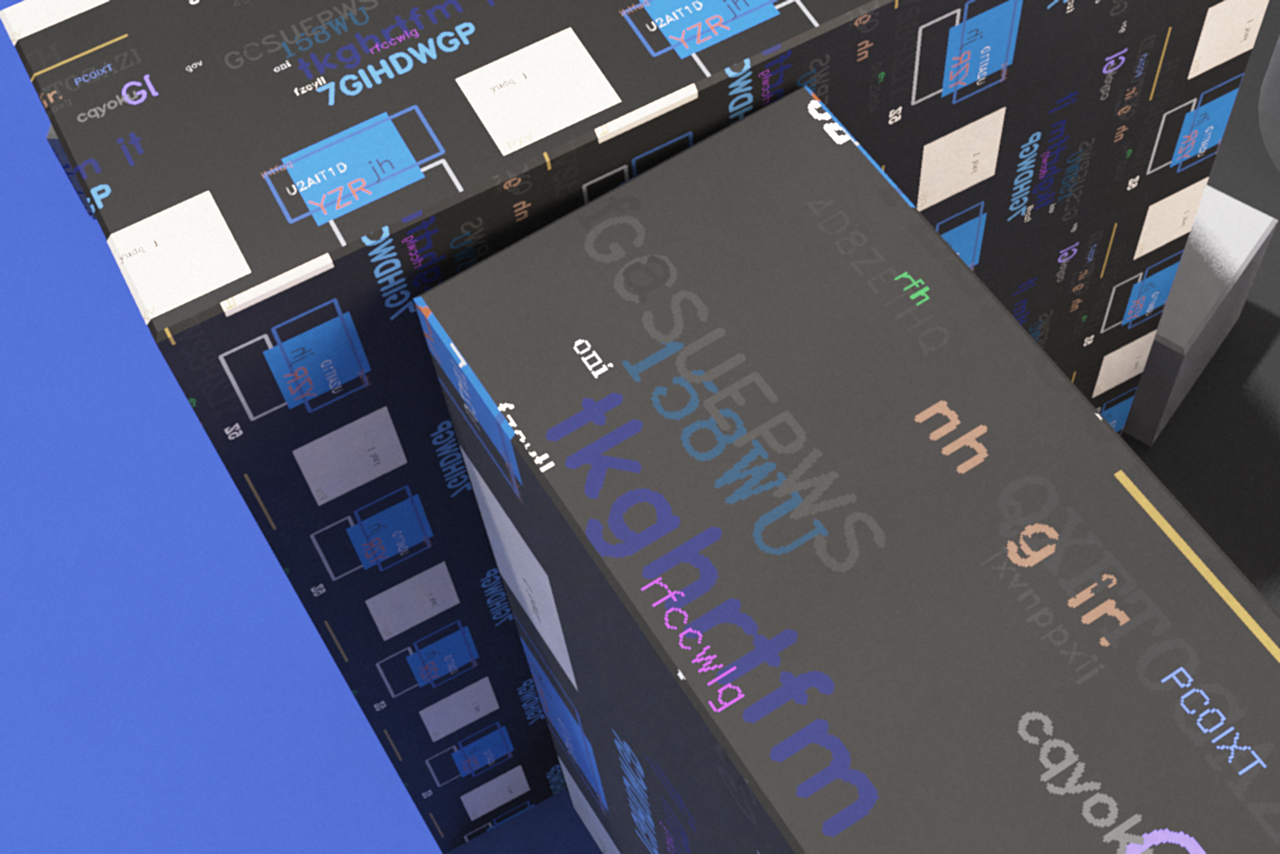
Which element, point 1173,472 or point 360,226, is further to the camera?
point 1173,472

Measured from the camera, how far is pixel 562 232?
228mm

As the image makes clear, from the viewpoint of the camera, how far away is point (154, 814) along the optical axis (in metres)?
0.412

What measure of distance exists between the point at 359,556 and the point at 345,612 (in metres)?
0.016

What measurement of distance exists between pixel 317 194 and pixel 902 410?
76mm

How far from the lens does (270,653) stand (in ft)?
1.409

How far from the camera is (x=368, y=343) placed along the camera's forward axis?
237 mm

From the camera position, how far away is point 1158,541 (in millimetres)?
203

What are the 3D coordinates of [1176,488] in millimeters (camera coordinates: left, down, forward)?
(-128, 15, 434)

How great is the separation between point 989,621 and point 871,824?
2.6 centimetres

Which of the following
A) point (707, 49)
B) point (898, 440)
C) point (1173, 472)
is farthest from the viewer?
point (1173, 472)

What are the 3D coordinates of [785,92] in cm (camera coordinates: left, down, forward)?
(-1.9, -4.4, 23.8)

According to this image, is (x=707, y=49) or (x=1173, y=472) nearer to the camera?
(x=707, y=49)

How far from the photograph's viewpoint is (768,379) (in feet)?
0.709

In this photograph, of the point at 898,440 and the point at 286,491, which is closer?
the point at 898,440

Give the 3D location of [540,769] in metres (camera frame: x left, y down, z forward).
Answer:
(0.021, 0.073, 0.390)

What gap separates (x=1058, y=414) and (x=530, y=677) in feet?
0.529

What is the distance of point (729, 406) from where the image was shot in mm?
215

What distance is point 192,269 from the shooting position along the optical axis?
0.220 m

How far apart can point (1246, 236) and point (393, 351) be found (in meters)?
0.246

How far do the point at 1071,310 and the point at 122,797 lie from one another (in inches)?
9.31

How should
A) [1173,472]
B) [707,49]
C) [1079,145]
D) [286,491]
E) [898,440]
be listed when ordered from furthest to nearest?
1. [1173,472]
2. [1079,145]
3. [286,491]
4. [707,49]
5. [898,440]

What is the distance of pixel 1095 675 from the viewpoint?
0.641ft
